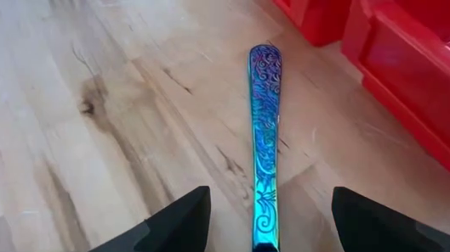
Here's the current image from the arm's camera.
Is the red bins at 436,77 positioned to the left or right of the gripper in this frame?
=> right
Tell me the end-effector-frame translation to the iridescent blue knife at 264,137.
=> left by 0.1 inches, up by 0.6 inches and forward by 1.4 inches
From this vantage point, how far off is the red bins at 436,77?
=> around 3.9 inches
